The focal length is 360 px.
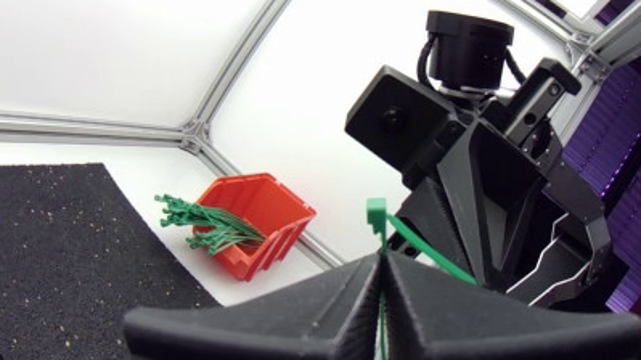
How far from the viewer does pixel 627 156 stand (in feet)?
6.384

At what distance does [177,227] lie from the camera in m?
0.631

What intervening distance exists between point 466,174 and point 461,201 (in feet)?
0.043

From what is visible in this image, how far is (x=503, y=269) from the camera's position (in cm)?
12.3

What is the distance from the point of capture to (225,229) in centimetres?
59.6

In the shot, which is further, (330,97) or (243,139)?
(243,139)

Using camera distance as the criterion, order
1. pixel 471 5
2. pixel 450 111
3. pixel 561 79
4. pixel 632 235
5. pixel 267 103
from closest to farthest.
1. pixel 561 79
2. pixel 450 111
3. pixel 471 5
4. pixel 267 103
5. pixel 632 235

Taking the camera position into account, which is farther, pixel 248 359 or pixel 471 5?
pixel 471 5

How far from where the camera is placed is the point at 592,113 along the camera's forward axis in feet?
6.696

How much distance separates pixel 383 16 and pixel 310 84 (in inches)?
9.41

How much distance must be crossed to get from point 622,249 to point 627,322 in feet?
9.224

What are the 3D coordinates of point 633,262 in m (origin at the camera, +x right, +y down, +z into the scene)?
(2.200, 0.642, 1.846)

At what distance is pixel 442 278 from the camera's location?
7.4cm

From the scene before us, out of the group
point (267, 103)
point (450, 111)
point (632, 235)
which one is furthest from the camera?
point (632, 235)

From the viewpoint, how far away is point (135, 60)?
0.675 m

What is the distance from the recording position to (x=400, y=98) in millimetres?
193

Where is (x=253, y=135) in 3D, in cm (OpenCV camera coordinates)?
(-17.6, -11.2, 92.9)

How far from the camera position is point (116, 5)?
1.779 feet

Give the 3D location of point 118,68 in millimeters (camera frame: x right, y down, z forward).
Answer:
(-430, -220, 649)

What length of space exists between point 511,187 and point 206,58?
0.853 metres

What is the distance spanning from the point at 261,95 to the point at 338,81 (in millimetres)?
210

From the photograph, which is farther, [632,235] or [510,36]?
[632,235]

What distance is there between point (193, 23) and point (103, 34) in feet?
0.756
